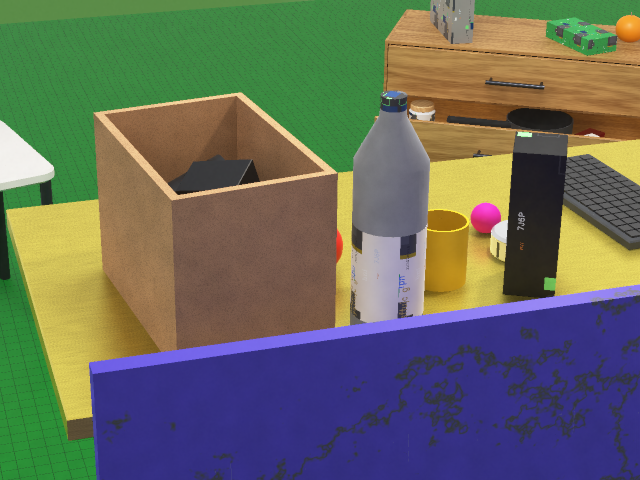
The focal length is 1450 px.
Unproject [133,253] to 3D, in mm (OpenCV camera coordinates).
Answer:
(-227, 16, 1759)

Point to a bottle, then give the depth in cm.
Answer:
(389, 218), 164.0 cm

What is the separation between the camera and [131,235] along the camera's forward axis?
5.754 feet

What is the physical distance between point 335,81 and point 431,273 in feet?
12.20

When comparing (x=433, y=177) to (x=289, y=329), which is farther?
(x=433, y=177)

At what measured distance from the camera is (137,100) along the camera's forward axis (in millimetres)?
5301

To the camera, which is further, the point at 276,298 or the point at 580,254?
the point at 580,254

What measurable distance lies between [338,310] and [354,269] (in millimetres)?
134

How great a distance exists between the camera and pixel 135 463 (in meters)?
1.26

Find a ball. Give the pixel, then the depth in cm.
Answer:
(485, 217), 200.6 cm

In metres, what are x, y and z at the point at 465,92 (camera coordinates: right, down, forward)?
(0.369, -0.374, 3.667)

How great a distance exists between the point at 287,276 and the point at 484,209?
43.3cm

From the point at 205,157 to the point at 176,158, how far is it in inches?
1.59

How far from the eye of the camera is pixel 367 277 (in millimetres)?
1681

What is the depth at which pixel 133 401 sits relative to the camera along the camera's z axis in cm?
123.1

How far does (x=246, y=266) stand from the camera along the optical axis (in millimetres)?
1650

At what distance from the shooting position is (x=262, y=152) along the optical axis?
1833mm

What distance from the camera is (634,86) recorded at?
3554 mm
